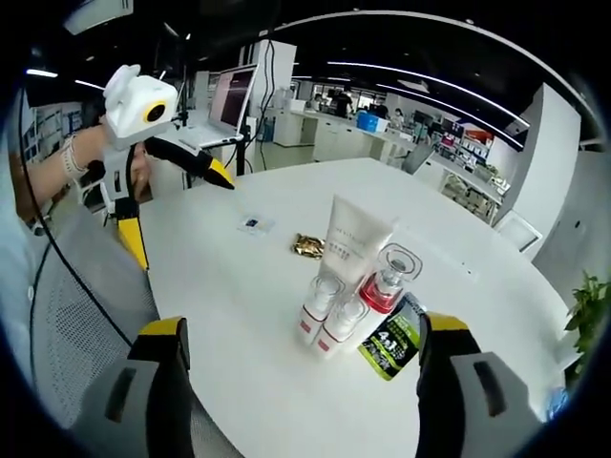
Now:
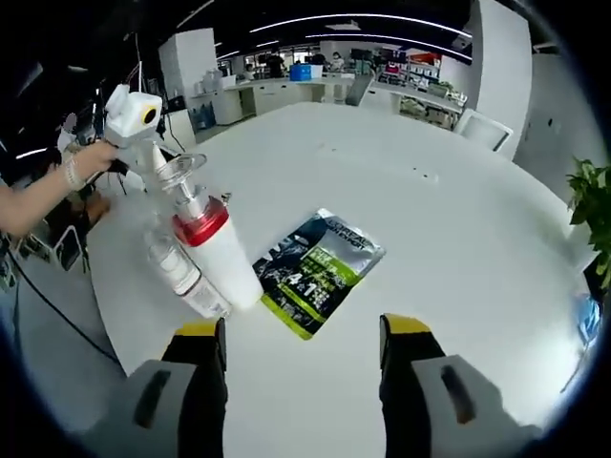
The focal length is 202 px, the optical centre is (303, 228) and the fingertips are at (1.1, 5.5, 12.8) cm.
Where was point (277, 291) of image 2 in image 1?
[369, 341]
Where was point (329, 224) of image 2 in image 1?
[407, 298]
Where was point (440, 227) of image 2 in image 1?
[471, 316]
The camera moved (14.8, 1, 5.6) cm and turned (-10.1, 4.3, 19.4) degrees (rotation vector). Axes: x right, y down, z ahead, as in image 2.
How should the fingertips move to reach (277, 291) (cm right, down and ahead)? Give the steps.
Match in image 1: (369, 341)
Lens distortion: too large to triangulate
Depth by eye ≈ 21.9 cm
Right of the camera ≈ -2.9 cm
Down from the camera ≈ 7.1 cm
From the fingertips = (right, down, depth) - fingertips = (-2.9, 7.1, 21.9) - (1.1, 5.5, 12.8) = (-4.0, 1.6, 9.1) cm
Between the fingers? no
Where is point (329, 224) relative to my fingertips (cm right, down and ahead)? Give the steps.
Match in image 1: (407, 298)
Lens distortion: too large to triangulate
Depth by eye ≈ 28.4 cm
Right of the camera = (x - centre x) · depth / focal length = (329 - 303) · 28.4 / 202 = 3.7 cm
Down from the camera = (y - centre y) · depth / focal length = (224 - 228) · 28.4 / 202 = -0.6 cm
From the fingertips = (right, down, depth) - fingertips = (3.7, -0.6, 28.4) - (1.1, 5.5, 12.8) = (2.6, -6.1, 15.6) cm
Between the fingers? no
